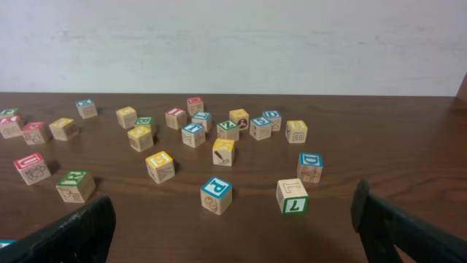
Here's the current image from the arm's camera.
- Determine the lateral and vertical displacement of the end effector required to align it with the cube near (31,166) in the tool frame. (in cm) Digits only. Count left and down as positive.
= 28.4, 11.4
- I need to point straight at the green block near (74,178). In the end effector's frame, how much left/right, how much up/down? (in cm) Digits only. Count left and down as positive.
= 20.7, 11.4
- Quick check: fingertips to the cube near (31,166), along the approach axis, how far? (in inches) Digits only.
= 8.1
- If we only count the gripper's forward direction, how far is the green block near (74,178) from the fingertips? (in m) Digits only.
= 0.181
